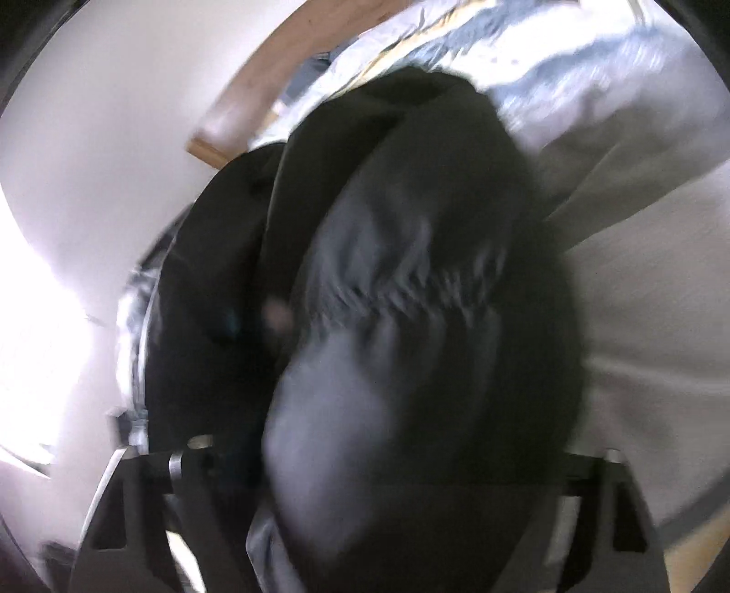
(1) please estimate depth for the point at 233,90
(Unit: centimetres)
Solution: 104.5 centimetres
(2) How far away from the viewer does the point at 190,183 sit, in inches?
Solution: 60.0 inches
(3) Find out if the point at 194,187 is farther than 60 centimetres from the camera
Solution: yes
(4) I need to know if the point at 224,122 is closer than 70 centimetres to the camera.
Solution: no
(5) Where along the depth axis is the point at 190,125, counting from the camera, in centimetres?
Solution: 116.8 centimetres
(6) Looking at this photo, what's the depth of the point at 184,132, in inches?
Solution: 46.9 inches
